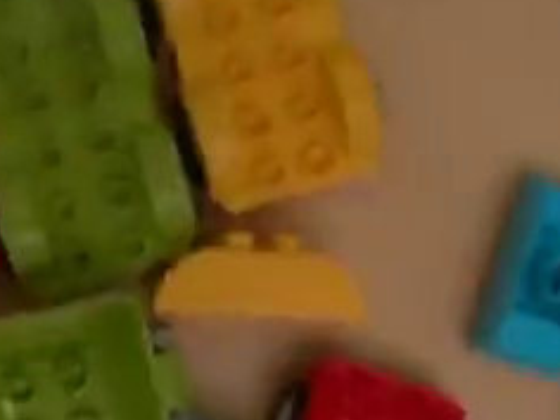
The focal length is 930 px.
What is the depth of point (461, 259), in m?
0.314
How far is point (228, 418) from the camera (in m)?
0.305
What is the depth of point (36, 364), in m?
0.263
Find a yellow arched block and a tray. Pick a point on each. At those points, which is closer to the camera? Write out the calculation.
Yellow arched block: at (262, 285), depth ~ 27.4 cm
Tray: at (501, 10), depth ~ 31.2 cm
Depths: 27.4 < 31.2
Closer: yellow arched block
